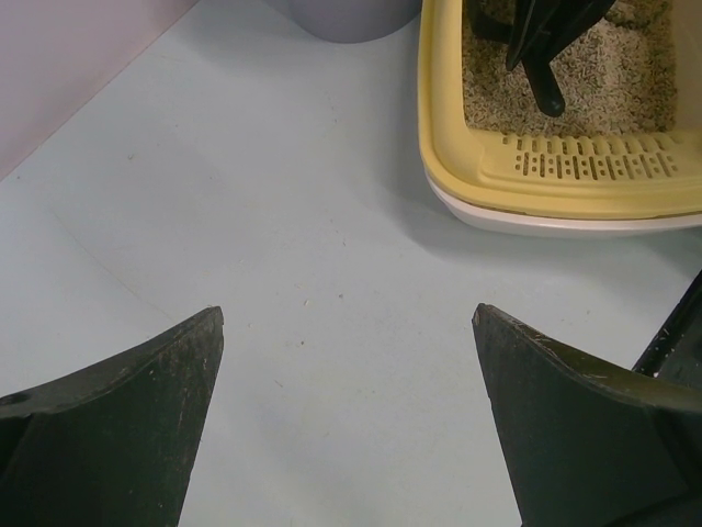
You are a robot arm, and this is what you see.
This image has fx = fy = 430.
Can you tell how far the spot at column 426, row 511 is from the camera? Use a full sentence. Measured from the camera, the spot at column 426, row 511 is 35.4 centimeters away.
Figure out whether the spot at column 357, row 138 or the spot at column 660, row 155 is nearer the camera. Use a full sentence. Looking at the spot at column 660, row 155 and the spot at column 357, row 138, what sits nearer the lens is the spot at column 660, row 155.
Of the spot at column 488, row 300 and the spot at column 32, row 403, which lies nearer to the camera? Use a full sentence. Comparing the spot at column 488, row 300 with the spot at column 32, row 403, the nearer to the camera is the spot at column 32, row 403.
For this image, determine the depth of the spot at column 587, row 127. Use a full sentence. The camera is separated from the spot at column 587, row 127 by 42.6 centimeters.
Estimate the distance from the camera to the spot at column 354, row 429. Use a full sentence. The spot at column 354, row 429 has a depth from the camera of 38.3 centimeters.
